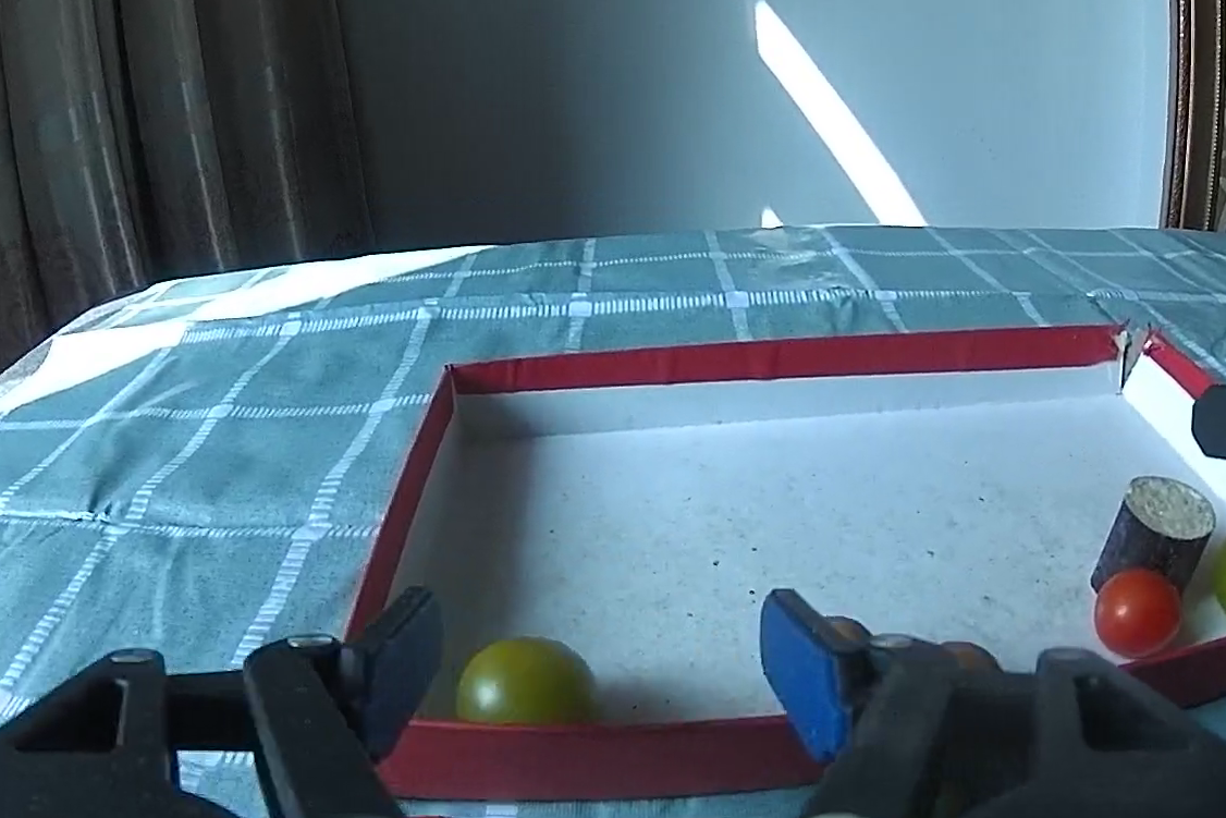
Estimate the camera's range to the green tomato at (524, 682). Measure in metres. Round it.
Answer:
About 0.18 m.
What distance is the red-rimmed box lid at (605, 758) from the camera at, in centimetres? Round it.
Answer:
About 17 cm.
